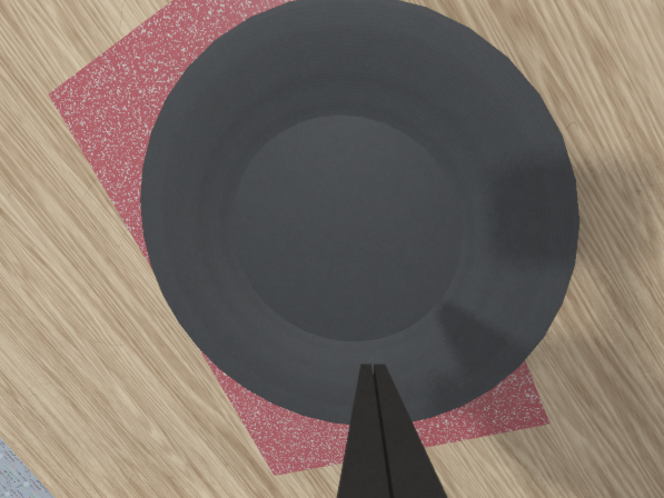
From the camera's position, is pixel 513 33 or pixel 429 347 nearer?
pixel 513 33

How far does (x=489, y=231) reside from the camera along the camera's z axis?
19.7 centimetres

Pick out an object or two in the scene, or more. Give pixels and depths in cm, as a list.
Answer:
- plate (359,206): 21.3 cm

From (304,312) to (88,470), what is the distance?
0.286 metres

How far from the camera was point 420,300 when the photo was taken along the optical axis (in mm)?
222

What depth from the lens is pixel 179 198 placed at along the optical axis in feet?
0.742

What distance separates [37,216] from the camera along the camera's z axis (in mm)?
274

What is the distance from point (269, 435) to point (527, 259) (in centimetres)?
22.1

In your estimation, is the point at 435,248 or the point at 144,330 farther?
the point at 144,330

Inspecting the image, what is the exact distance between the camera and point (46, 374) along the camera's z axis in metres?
0.324

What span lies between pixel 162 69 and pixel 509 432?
304mm

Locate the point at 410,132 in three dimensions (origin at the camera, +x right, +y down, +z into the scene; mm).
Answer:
(40, -59, 194)

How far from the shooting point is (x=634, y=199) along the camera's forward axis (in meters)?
0.185

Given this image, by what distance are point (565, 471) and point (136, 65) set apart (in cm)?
36.1

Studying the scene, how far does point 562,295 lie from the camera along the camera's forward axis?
0.612 feet

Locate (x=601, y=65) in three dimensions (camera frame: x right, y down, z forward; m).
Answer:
(0.122, -0.083, 0.172)

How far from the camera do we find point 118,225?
0.260m
